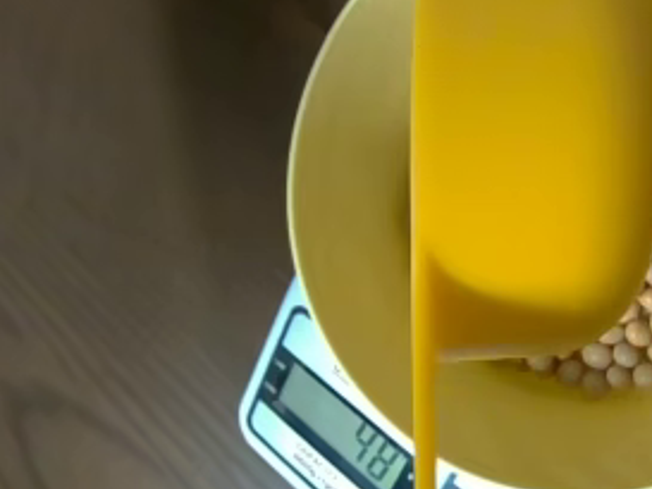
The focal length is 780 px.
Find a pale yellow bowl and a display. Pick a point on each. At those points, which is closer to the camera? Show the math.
Pale yellow bowl: pixel (550, 442), depth ≈ 16.8 cm
Display: pixel (359, 444), depth ≈ 25.5 cm
Depths: 16.8 < 25.5
Closer: pale yellow bowl
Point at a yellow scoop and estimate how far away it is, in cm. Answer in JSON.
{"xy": [545, 51], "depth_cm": 8.0}
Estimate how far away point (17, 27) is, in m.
0.339
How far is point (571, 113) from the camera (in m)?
0.080
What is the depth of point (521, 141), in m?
0.079
